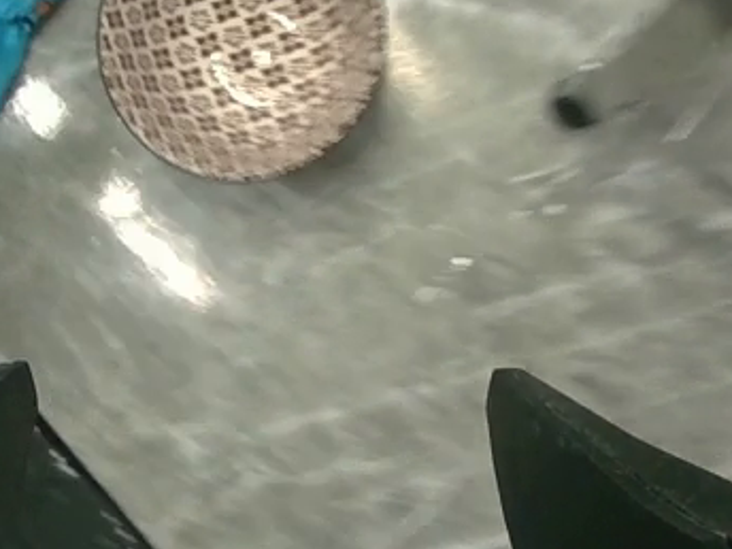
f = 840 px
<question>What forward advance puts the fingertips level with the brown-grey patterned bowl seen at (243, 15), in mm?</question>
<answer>approx. 259 mm</answer>
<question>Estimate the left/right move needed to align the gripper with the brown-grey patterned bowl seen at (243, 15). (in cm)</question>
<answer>1.7 cm to the left</answer>
